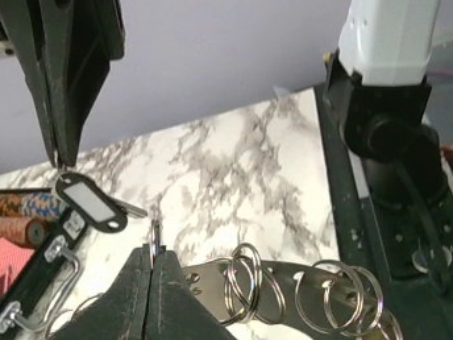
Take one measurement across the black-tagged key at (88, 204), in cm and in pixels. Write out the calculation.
Real span ≈ 1.8 cm
Endpoints: (80, 215), (101, 190)
Span in pixels = sqrt((101 - 80)^2 + (215 - 190)^2) = 33 px
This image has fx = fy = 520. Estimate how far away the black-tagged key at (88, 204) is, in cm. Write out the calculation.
Depth = focal length * real span / span in pixels = 520 * 1.8 / 33 = 28.4 cm
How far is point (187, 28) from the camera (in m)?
0.720
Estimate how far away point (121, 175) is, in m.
0.722
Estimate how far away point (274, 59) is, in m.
0.740
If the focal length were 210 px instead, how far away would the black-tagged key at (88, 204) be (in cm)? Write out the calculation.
Depth = focal length * real span / span in pixels = 210 * 1.8 / 33 = 11.5 cm
